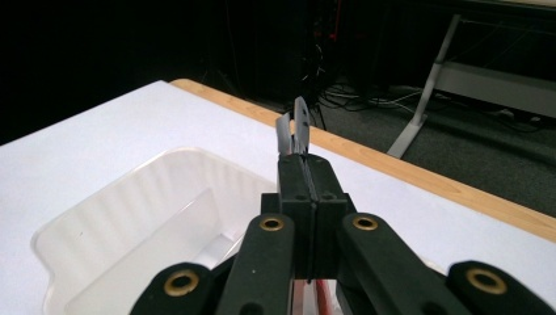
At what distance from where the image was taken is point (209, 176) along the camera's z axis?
0.811 feet

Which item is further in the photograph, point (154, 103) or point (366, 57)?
point (366, 57)

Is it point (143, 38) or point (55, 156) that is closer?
point (55, 156)

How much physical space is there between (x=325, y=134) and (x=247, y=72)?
1271mm

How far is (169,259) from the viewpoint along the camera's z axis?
0.765 ft

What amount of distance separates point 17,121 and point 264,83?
1.17m

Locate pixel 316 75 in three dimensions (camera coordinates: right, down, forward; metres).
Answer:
(0.254, -0.526, 1.807)

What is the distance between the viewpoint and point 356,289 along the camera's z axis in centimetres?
6.9

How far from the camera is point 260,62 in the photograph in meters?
1.62

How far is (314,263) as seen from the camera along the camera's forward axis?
0.08m

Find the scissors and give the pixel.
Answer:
[299,129]

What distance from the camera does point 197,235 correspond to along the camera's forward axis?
9.96 inches

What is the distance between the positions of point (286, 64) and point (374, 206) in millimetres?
1382

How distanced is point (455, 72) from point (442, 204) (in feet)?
4.45

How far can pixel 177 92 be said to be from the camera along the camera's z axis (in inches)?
19.40

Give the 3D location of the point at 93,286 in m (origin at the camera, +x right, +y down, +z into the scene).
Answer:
(-0.117, 0.082, 0.181)

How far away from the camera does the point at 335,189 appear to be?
86 millimetres
